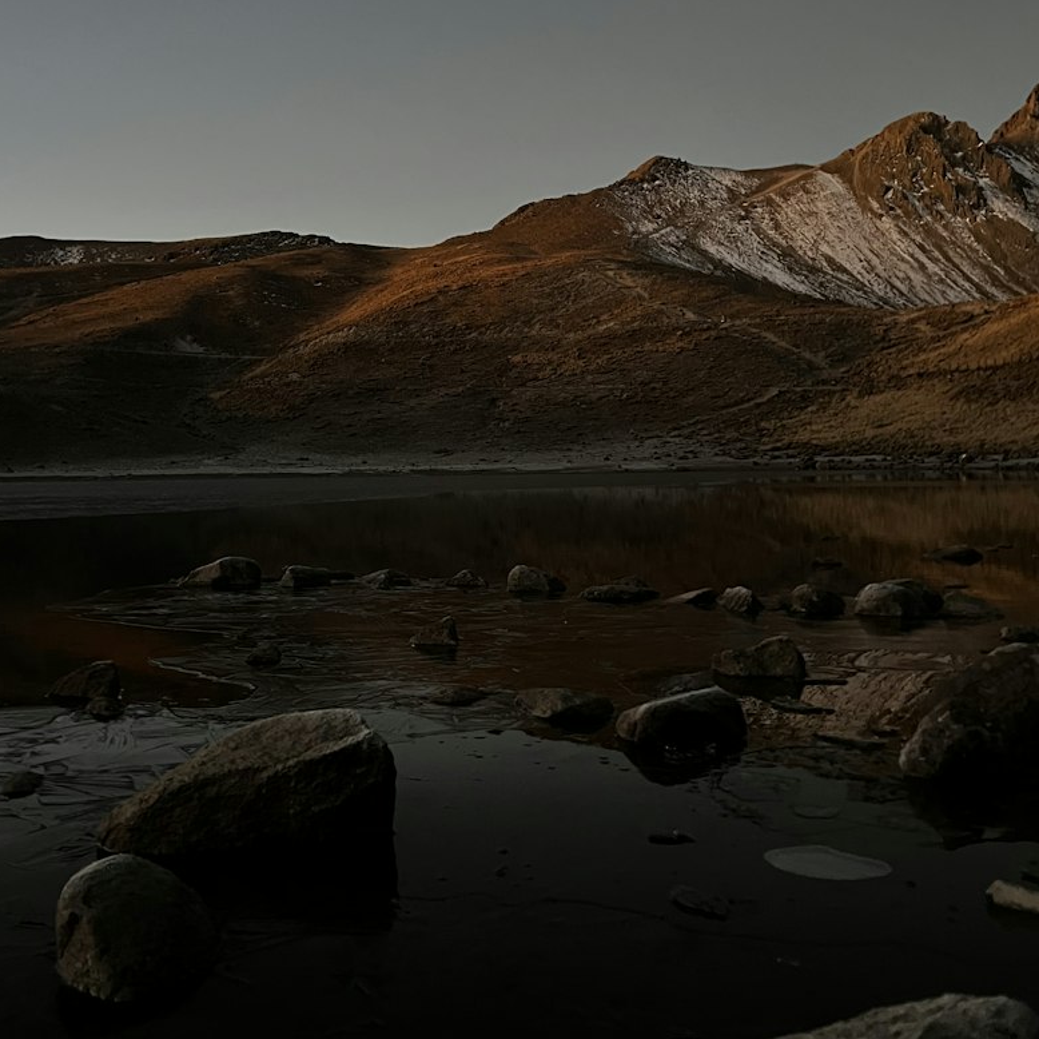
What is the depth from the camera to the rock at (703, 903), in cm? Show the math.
Edges: (670, 896), (729, 911)
Real span parallel to the image plane ≈ 37.1 cm
Apparent span = √((729 - 670)² + (911 - 896)²) = 61 px
Focal length ≈ 1070 px
Distance = focal length · real span / apparent span = 1070 · 37.1 / 61 = 650.8 cm
